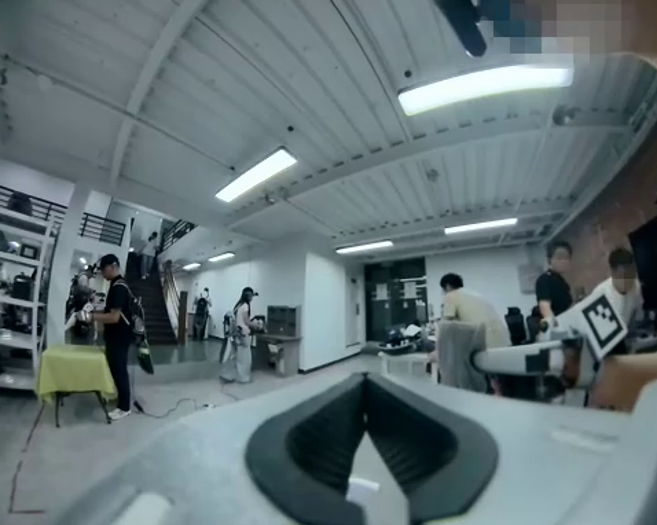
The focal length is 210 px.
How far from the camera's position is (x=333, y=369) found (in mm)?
3910

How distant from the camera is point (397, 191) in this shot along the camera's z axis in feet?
9.498

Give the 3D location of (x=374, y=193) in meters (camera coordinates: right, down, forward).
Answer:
(0.673, -1.052, 2.978)

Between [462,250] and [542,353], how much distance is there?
17.394 ft

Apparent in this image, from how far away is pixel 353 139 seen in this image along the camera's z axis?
2.014 m

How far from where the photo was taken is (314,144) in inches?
83.65

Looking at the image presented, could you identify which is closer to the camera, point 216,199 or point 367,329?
point 216,199

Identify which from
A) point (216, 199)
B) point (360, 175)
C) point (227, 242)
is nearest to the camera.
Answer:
point (360, 175)

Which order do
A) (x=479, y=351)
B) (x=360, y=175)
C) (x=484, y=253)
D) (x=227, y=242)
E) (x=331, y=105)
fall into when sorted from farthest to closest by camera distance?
1. (x=227, y=242)
2. (x=484, y=253)
3. (x=360, y=175)
4. (x=331, y=105)
5. (x=479, y=351)

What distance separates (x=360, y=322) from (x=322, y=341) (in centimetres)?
163.9

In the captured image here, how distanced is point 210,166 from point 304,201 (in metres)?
1.451

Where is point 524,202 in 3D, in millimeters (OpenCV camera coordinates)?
(3316, -1091, 2576)

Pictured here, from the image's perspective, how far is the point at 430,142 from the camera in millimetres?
1760

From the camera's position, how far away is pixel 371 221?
3.941 m

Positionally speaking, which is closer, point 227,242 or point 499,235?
point 499,235

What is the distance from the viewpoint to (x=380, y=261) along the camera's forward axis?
550.3 cm

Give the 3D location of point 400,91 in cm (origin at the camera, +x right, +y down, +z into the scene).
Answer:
(43.9, -115.1, 110.4)

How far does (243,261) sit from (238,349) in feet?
8.963

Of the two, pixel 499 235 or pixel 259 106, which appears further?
pixel 499 235

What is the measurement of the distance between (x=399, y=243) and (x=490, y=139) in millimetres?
3054

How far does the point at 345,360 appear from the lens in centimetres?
451.5

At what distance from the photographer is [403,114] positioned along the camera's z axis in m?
1.625

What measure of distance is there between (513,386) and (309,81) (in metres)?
2.079
